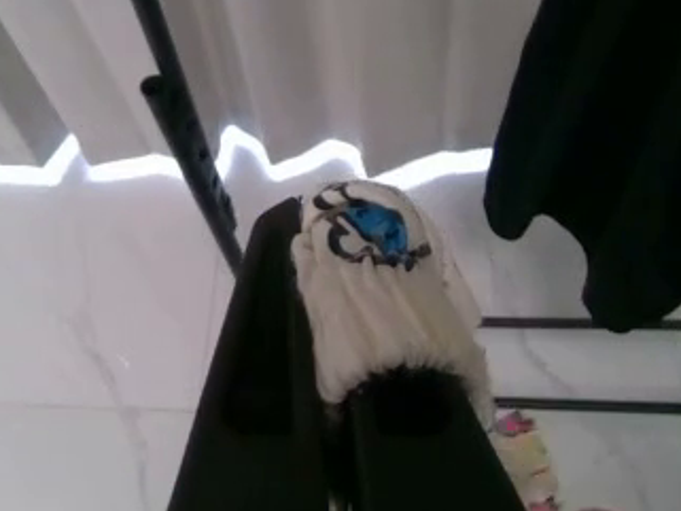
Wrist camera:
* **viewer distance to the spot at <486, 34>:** 116cm
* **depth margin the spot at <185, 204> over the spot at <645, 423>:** 20cm
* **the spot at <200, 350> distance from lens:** 125cm
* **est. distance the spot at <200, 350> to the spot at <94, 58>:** 57cm
